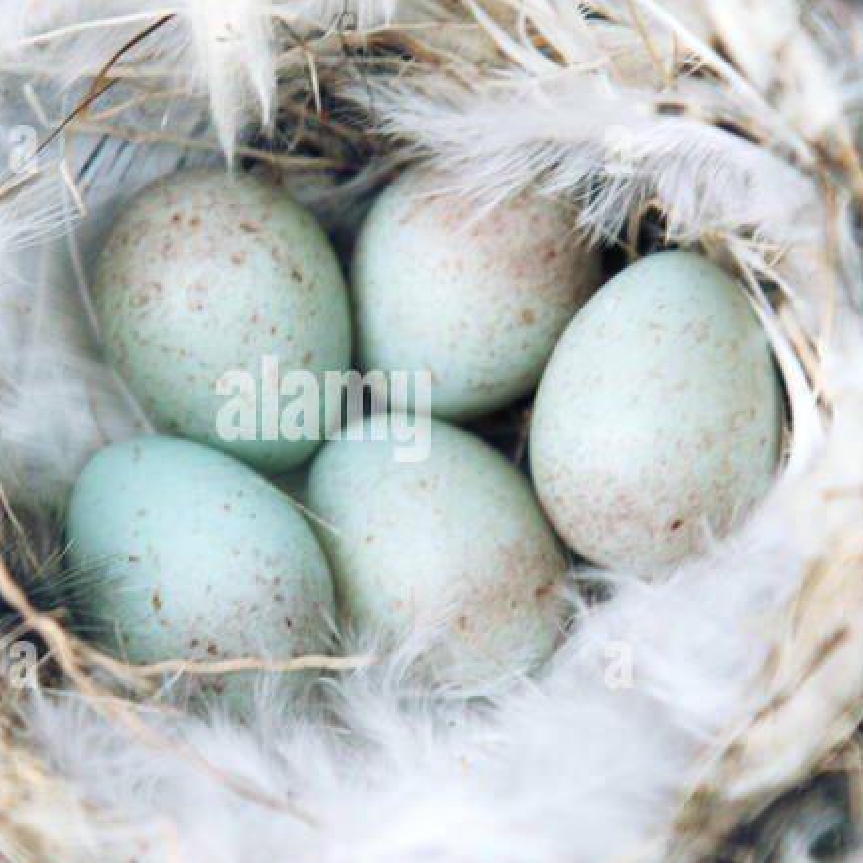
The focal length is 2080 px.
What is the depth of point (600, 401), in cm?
11.1
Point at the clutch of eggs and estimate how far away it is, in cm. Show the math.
Position in the image: (391, 423)
Edges: (82, 471), (778, 393)
Span in pixels = sqrt((778 - 82)**2 + (471 - 393)**2) = 700 px
Physical span ~ 3.9 cm
Depth = focal length * physical span / span in pixels = 2080 * 3.9 / 700 = 11.6 cm
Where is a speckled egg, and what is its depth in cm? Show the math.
Position in the image: (657, 417)
Edges: (616, 572), (699, 254)
Span in pixels = sqrt((699 - 616)**2 + (572 - 254)**2) = 329 px
Physical span ~ 1.7 cm
Depth = focal length * physical span / span in pixels = 2080 * 1.7 / 329 = 10.7 cm
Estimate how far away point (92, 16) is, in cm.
11.1
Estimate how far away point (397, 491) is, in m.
0.116
